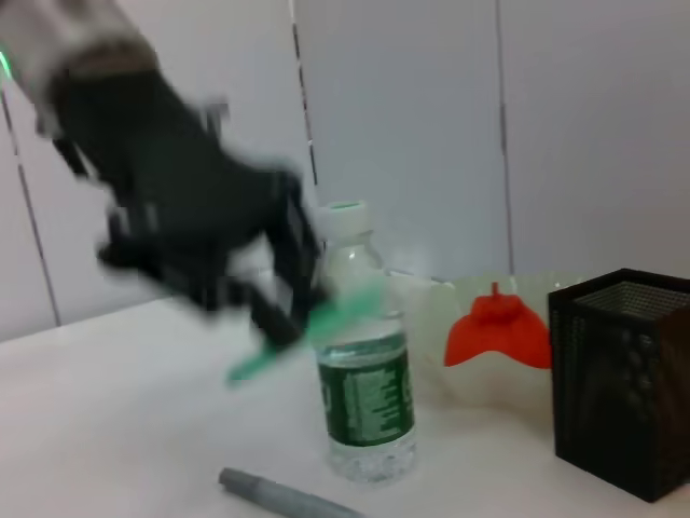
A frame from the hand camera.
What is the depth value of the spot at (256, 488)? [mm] 418
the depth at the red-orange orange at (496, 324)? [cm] 51.9
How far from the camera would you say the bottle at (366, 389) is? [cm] 41.1
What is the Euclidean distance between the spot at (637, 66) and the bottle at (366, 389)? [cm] 36.1
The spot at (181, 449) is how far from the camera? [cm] 50.8
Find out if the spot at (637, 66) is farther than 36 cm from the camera yes
